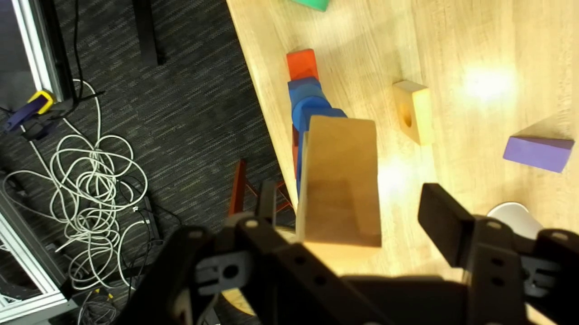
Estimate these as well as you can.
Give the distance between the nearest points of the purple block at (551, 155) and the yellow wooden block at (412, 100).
Around 16.3 cm
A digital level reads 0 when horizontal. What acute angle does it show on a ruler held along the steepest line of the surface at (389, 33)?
Around 0 deg
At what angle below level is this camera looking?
Around 68 deg
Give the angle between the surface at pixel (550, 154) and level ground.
Around 31 deg
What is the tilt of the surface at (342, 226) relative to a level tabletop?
Around 49 deg
